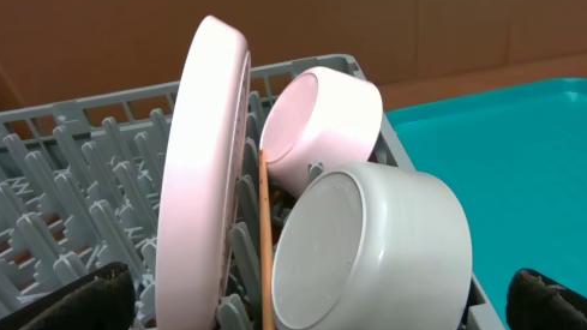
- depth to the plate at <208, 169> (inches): 6.2
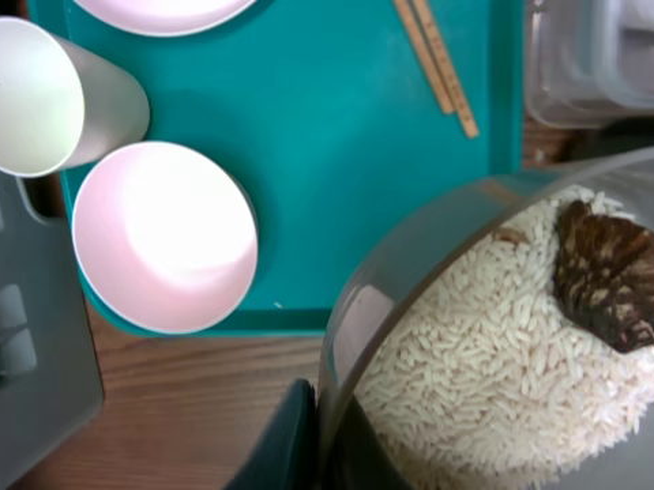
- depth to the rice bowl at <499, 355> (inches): 4.6
